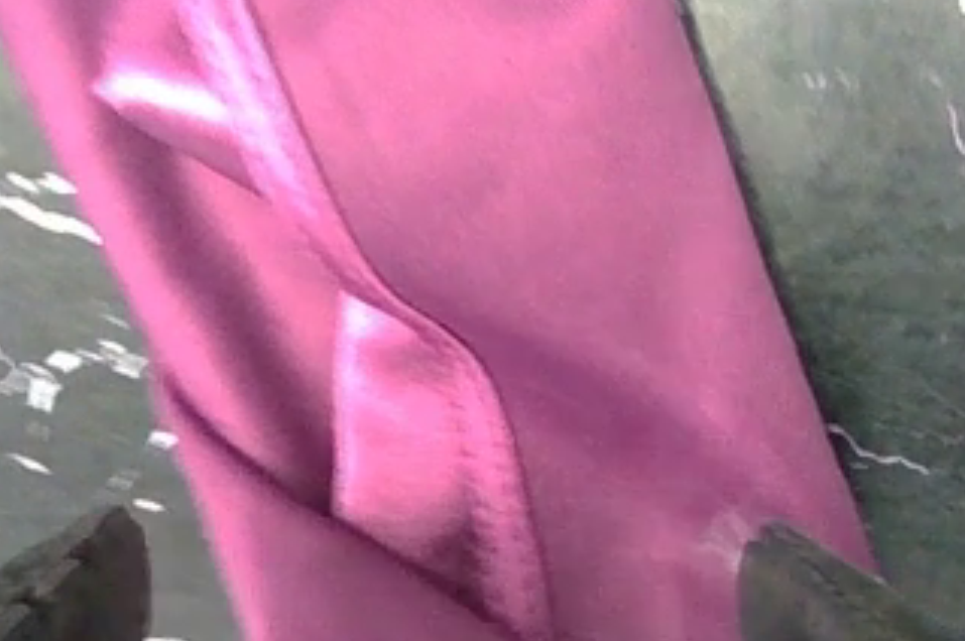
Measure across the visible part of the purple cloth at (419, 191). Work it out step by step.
True span ≈ 8.4 cm
Endpoints: (132, 303), (702, 82)
Span in pixels = √((702 − 132)² + (303 − 82)²) = 611 px
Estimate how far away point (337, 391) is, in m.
0.187
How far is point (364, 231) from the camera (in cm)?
16.0
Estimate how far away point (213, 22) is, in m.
0.157
